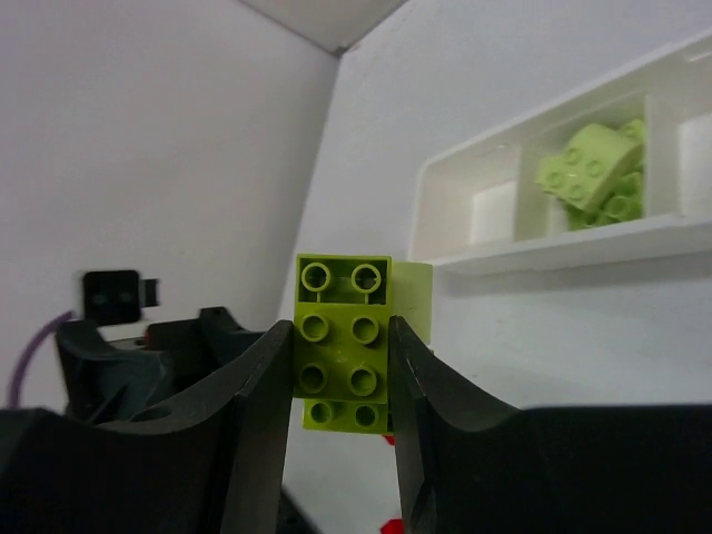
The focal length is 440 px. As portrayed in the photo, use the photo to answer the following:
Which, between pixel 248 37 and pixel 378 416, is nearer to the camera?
pixel 378 416

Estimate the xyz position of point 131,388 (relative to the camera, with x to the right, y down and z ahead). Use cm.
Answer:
(-11.4, 5.9, 21.9)

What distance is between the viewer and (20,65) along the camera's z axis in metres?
0.616

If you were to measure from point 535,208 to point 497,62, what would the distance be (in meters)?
0.192

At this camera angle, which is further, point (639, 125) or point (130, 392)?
point (639, 125)

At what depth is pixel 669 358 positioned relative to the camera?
23.9 centimetres

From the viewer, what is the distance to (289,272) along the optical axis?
29.82 inches

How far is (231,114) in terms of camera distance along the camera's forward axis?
2.531 feet

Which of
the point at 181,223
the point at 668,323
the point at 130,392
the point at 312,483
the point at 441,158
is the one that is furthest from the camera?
the point at 181,223

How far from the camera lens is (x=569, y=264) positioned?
0.959ft

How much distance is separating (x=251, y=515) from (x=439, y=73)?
1.692ft

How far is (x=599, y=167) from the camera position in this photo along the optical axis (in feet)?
0.814

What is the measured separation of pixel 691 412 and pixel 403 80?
607 mm

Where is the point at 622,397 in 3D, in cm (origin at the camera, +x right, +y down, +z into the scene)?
(15.4, 7.5, 25.4)

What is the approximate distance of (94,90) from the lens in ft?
2.176

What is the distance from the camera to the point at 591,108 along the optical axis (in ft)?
0.866

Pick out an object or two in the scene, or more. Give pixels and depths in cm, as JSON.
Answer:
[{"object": "smooth white plastic tray", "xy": [579, 251], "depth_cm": 25.5}, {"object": "matt counter", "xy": [623, 356], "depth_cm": 25.9}]

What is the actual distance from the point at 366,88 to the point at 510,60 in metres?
0.307
